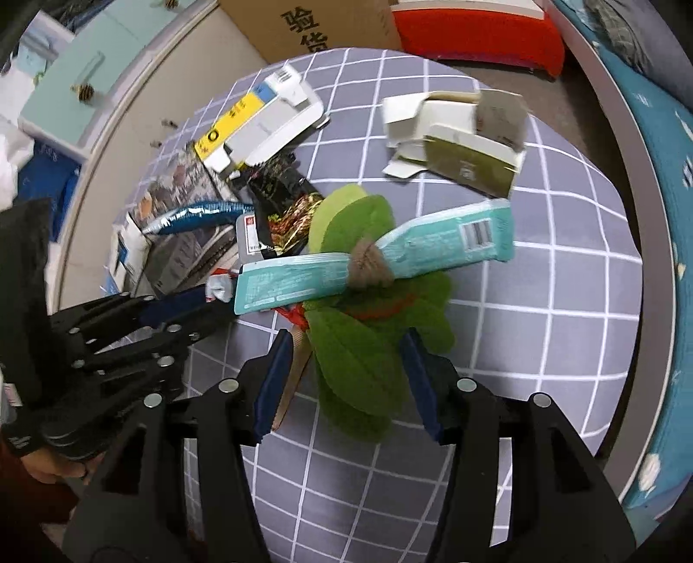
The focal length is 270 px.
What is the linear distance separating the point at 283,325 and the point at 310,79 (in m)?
0.218

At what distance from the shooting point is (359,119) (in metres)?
0.173

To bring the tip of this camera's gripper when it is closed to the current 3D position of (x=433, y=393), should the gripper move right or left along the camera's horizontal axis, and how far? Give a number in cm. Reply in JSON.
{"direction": "right", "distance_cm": 2.6}

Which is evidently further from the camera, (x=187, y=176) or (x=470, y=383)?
(x=187, y=176)

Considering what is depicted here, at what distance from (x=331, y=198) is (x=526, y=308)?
0.389ft

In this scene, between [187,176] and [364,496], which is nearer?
[364,496]

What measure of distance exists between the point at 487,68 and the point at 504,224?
4.450ft

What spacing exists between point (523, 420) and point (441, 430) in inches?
1.07

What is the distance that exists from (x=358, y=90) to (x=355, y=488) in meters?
0.278

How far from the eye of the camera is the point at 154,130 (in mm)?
488

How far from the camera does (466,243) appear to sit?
0.118 m

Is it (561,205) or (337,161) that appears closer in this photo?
(561,205)

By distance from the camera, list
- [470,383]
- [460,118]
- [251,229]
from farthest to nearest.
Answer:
[251,229] → [460,118] → [470,383]

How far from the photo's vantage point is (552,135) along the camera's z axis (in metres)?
0.122

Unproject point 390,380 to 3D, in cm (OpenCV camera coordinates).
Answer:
(1.9, 5.3, 11.5)

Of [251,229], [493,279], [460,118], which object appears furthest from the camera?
[251,229]

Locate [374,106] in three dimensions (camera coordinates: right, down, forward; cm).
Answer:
(1.9, -11.8, 17.1)

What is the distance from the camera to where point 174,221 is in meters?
0.145

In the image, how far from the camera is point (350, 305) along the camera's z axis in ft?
0.423

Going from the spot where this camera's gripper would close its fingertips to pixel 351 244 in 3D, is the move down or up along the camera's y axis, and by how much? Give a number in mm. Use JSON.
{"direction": "up", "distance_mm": 48}

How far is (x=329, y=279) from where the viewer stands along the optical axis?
127 millimetres

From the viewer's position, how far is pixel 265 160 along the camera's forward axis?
6.98 inches

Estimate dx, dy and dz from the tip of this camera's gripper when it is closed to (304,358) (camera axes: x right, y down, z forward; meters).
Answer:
(-0.026, 0.016, 0.015)

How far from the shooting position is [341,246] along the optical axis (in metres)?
0.137

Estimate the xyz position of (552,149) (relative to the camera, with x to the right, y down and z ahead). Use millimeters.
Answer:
(128, -74, 119)

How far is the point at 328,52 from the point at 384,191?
190 mm

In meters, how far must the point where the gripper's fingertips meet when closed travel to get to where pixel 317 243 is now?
0.054
